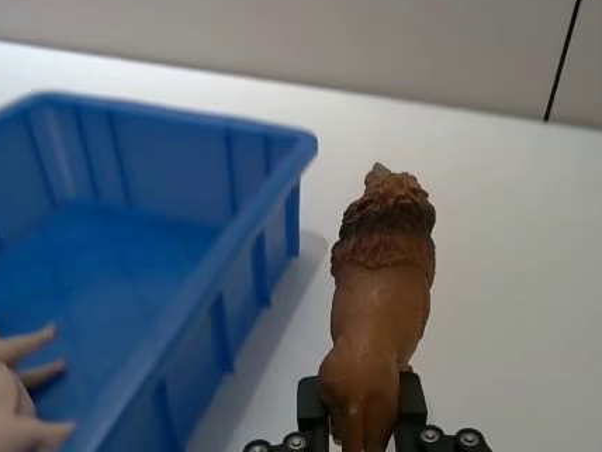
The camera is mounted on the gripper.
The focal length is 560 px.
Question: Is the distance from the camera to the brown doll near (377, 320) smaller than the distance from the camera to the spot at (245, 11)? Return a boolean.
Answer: true

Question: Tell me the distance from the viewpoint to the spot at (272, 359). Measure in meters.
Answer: approx. 0.269 m

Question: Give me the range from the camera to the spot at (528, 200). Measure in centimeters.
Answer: approx. 39.6 cm

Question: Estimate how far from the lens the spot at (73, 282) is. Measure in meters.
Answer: approx. 0.312 m

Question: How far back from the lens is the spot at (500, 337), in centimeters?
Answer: approx. 28.5 cm

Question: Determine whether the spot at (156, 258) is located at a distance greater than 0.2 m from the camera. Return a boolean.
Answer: true

